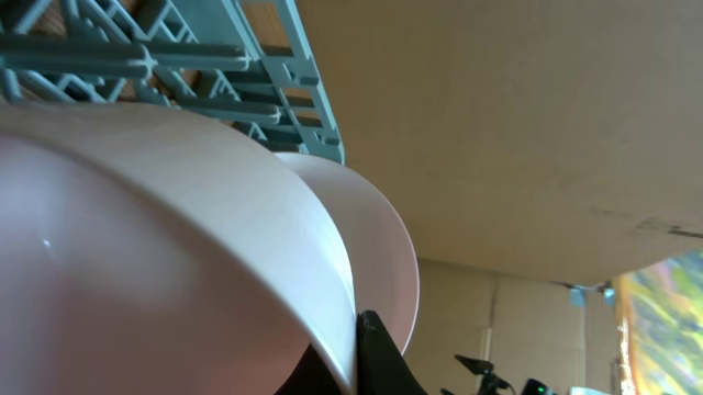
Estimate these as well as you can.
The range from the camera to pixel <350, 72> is 20.9 in.
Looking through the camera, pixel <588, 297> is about 49.2 in away.
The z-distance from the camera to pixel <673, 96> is 16.6 in.
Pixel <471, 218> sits 35.8 in from the camera.
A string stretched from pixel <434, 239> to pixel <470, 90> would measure 27.5 in.
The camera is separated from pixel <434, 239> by 44.5 in.
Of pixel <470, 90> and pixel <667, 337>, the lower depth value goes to pixel <470, 90>.
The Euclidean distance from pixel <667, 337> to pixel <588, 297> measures 9.8 in.
